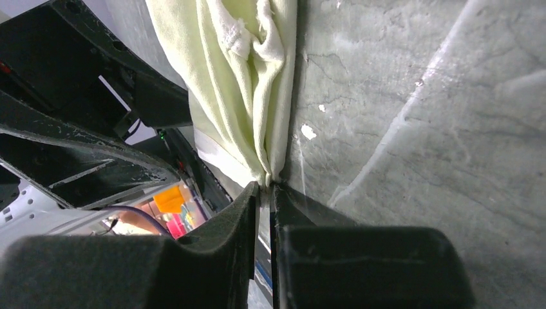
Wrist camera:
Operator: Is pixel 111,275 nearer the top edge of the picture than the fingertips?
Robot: No.
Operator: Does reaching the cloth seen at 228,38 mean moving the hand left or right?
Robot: Relative to my fingers, the cloth seen at 228,38 is on my left.
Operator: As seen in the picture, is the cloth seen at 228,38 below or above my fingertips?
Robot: In the picture, the cloth seen at 228,38 is above the fingertips.
